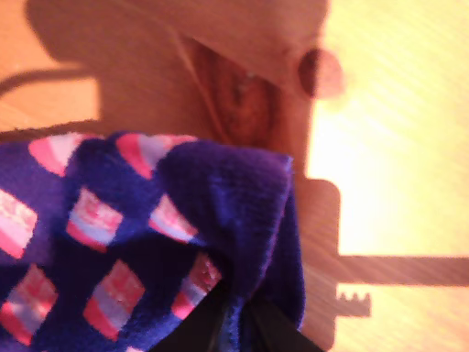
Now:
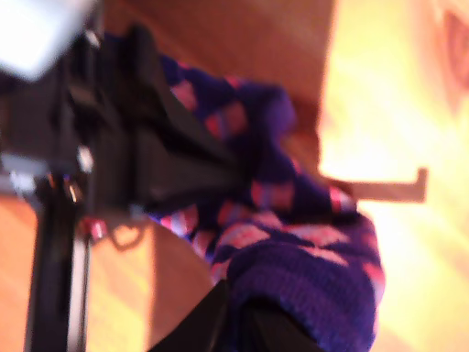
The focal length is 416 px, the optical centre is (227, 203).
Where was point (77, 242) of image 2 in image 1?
out of view
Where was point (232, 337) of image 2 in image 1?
on the gripper
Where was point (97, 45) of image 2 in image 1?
out of view
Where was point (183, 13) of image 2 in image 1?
out of view
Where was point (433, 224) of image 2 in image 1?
hidden
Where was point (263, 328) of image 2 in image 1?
on the gripper
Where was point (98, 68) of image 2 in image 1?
out of view
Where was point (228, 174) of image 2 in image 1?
moved
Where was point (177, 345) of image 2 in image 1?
on the gripper
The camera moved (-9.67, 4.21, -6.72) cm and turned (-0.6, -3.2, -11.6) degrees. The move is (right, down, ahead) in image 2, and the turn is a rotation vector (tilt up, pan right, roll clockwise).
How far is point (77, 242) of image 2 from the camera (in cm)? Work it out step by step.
Same point in image 1: out of view, so can't triangulate
Depth by eye ≈ 14.2 cm
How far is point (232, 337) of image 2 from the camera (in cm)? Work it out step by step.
Same point in image 1: it moves with the camera, so can't triangulate
Depth by eye ≈ 11.2 cm
